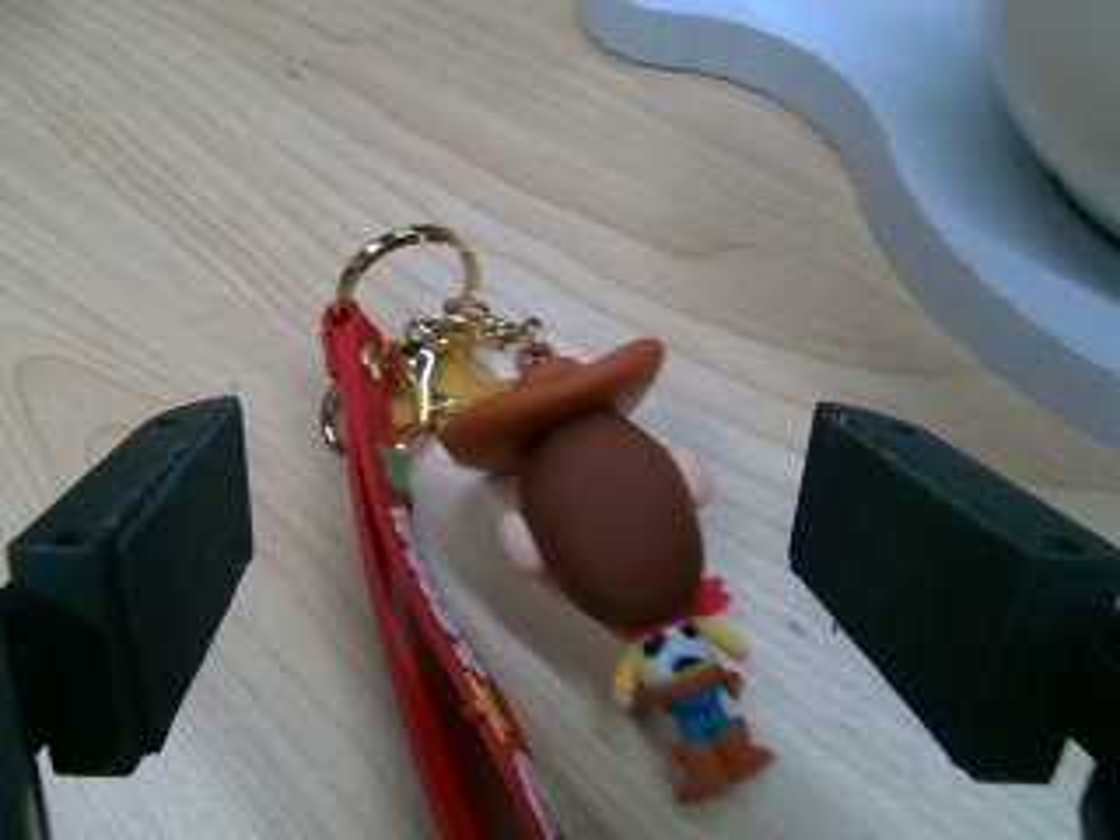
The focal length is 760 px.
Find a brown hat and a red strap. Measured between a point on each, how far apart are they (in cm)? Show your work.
Brown hat: at (561, 390), depth: about 10.4 cm
Red strap: at (470, 750), depth: about 11.9 cm
Offset across the image: about 5.8 cm
Depth offset = 11.9 - 10.4 = 1.5 cm
Distance = sqrt(offset across the image^2 + depth offset^2) = sqrt(5.8^2 + 1.5^2) = 6.0 cm
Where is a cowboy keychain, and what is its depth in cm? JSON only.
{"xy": [600, 533], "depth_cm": 11.4}
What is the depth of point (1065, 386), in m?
0.14
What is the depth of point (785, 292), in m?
0.16
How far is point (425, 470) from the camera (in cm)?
14.7
